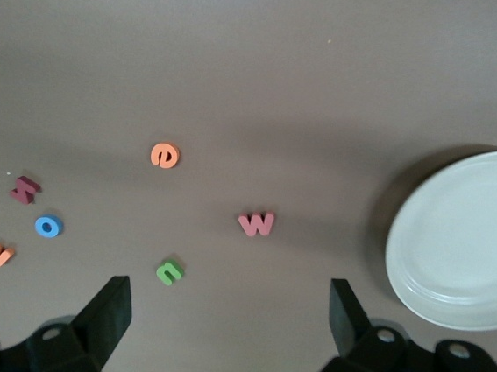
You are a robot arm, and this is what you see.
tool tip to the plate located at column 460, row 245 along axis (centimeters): 17.6
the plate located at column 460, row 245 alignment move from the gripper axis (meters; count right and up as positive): [0.223, -0.046]
